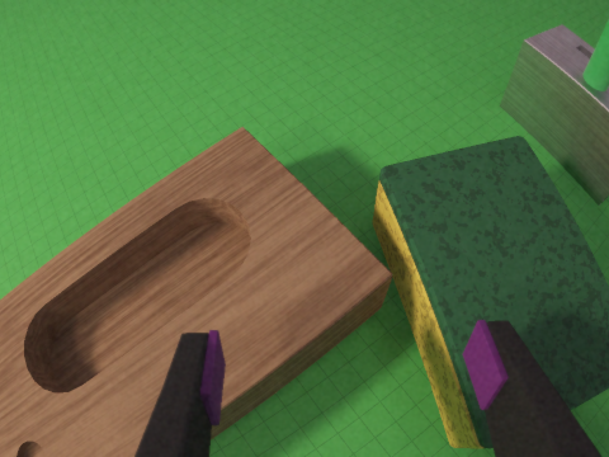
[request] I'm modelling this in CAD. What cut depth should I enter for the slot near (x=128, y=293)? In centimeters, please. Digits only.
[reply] 2
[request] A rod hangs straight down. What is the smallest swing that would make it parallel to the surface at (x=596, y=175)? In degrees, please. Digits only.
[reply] 0
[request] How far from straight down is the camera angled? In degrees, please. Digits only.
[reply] 29
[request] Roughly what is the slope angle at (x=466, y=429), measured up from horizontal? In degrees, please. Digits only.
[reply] 89
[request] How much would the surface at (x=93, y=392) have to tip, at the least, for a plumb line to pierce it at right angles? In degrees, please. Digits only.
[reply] 0
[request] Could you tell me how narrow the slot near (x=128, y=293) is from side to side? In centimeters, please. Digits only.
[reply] 4
